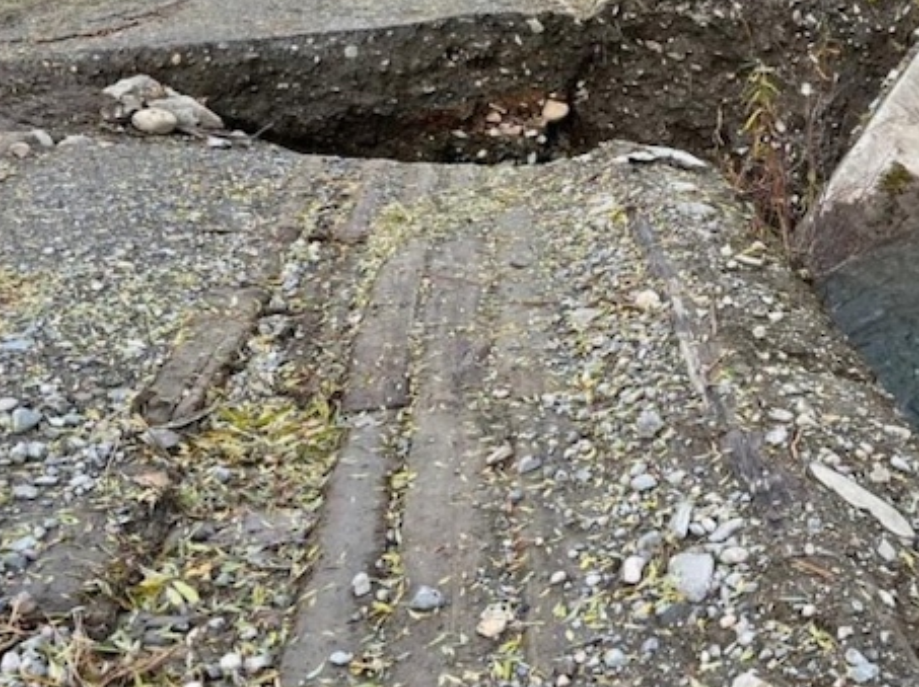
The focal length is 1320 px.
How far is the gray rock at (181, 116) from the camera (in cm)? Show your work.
Edge pixels: (138, 119), (223, 123)
Real span ≈ 42.2 cm
Span in pixels = √((223 - 138)² + (123 - 119)²) = 85 px
Distance from the camera = focal length · real span / span in pixels = 1320 · 42.2 / 85 = 655.3 cm
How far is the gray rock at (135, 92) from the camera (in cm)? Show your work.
Edge pixels: (102, 96), (169, 90)
Real span ≈ 34.1 cm
Span in pixels = √((169 - 102)² + (96 - 90)²) = 67 px
Distance from the camera = focal length · real span / span in pixels = 1320 · 34.1 / 67 = 671.8 cm
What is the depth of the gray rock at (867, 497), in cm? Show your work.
Edge pixels: (810, 464), (914, 536)
Real span ≈ 30.0 cm
Span in pixels = √((914 - 810)² + (536 - 464)²) = 126 px
Distance from the camera = focal length · real span / span in pixels = 1320 · 30.0 / 126 = 314.3 cm
